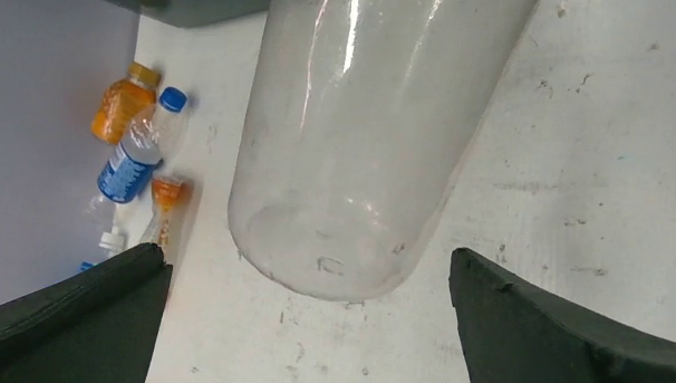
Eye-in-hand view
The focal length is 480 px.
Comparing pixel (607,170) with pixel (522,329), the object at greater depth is pixel (607,170).
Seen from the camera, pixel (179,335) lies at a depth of 589 mm.
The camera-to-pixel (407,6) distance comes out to 109 mm.
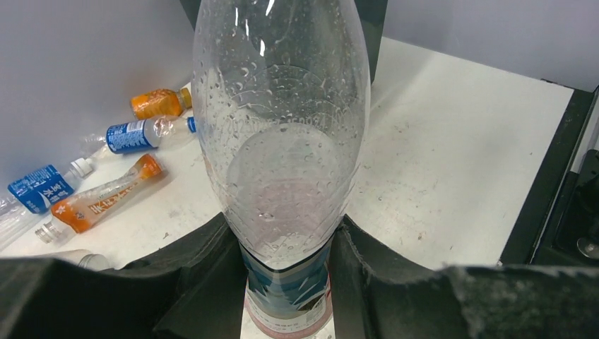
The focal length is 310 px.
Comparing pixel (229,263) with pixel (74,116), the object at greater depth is pixel (74,116).
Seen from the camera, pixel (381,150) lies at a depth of 535 mm.
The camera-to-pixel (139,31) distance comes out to 581 mm.
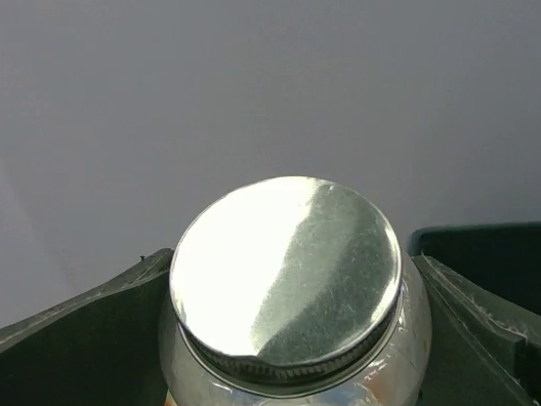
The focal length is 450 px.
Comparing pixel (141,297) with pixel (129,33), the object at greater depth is pixel (129,33).
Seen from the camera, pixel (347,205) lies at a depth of 105 mm.
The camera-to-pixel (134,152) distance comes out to 759 mm.
